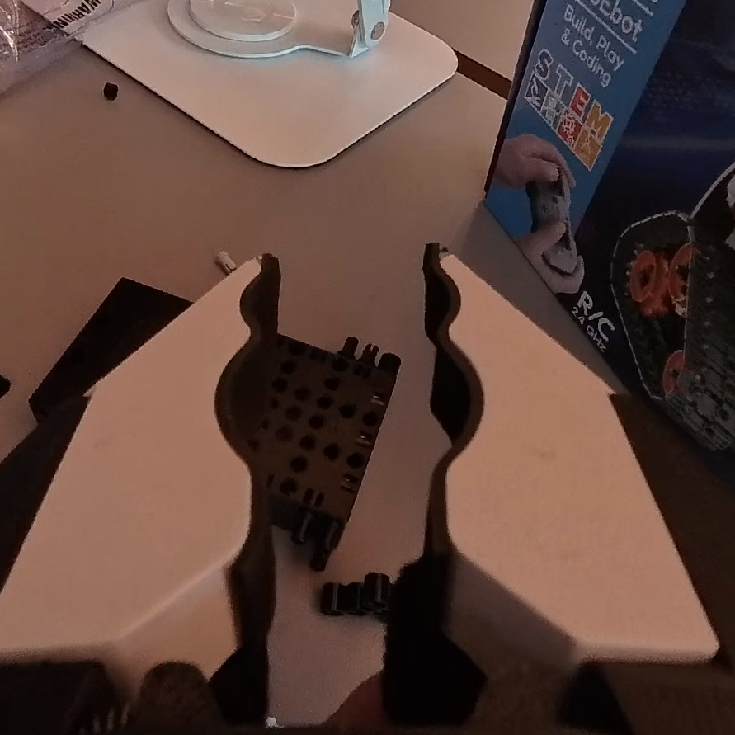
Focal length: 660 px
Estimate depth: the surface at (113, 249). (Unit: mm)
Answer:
Approx. 272 mm.
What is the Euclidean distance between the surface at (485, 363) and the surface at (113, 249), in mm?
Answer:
Approx. 218 mm.
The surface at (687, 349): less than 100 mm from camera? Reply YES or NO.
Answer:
NO.
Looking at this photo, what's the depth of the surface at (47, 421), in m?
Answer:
Approx. 0.088 m.
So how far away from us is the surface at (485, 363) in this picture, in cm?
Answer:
Approx. 10.0 cm.
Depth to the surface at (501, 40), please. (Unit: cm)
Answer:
Approx. 42.1 cm.
